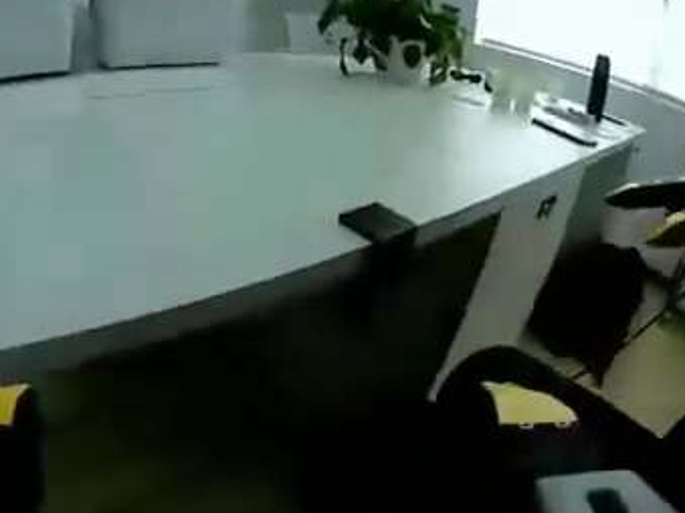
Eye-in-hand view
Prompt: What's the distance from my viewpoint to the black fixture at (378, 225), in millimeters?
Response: 348

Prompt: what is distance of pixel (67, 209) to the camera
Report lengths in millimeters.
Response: 293

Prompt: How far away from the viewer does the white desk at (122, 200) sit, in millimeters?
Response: 320

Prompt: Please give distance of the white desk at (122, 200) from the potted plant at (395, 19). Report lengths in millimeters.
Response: 943

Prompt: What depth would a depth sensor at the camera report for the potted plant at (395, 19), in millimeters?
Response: 993

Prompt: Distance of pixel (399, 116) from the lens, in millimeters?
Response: 723

